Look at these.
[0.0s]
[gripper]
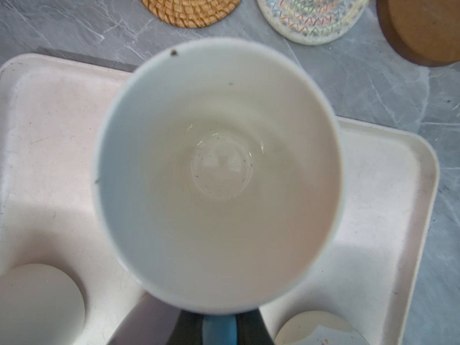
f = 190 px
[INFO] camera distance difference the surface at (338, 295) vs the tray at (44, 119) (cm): 2.6
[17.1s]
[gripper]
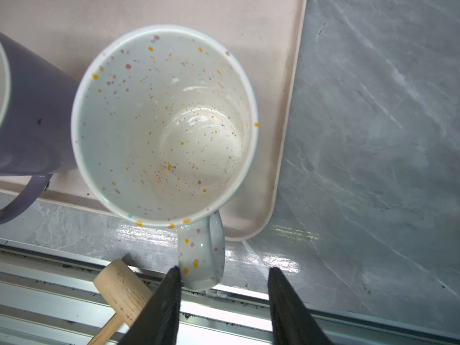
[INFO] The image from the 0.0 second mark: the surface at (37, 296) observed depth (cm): 14.3
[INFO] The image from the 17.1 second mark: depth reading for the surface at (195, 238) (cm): 9.2
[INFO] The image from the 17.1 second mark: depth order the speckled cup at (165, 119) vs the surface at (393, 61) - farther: surface at (393, 61)
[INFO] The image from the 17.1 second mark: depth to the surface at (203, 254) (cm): 9.2
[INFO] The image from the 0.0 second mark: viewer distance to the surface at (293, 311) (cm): 18.9
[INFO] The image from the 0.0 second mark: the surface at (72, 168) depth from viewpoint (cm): 16.8
